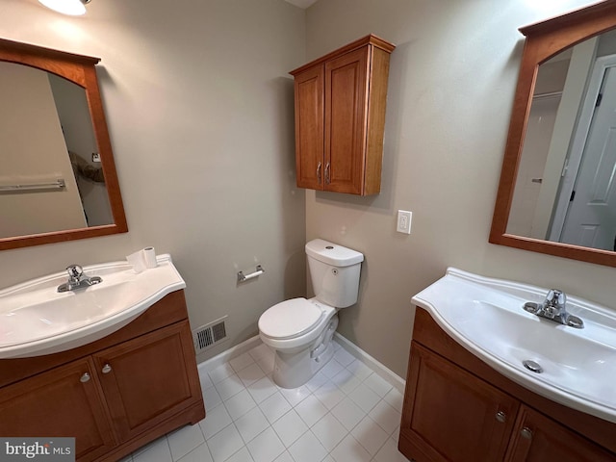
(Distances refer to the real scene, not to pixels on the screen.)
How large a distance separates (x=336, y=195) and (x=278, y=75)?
89cm

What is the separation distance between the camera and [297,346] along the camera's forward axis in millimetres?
1480

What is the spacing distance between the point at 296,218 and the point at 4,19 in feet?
5.44

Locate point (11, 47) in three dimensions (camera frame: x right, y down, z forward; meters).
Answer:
(-1.16, -0.72, 1.00)

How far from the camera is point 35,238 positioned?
3.76 feet

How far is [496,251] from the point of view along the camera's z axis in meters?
1.13

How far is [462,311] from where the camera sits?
101 centimetres

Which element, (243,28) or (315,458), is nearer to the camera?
(315,458)

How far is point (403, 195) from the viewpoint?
4.61 feet

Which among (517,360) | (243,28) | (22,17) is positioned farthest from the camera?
(243,28)

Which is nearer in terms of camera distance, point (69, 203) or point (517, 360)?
point (517, 360)

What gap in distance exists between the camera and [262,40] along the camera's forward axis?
159 cm

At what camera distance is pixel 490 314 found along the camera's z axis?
1.04 metres

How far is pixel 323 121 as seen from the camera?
1.49m

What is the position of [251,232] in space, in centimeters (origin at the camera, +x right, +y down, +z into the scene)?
(-40, 1, 181)

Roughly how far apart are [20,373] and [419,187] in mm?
1824

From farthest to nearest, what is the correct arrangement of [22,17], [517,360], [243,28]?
1. [243,28]
2. [22,17]
3. [517,360]

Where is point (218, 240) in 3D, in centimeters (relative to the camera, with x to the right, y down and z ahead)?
(-59, 6, 167)

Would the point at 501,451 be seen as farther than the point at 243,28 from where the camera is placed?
No

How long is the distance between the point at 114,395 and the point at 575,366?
1799 millimetres

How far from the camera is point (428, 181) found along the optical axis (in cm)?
130

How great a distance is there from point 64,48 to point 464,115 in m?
1.76

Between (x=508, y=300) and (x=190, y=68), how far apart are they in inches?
75.3
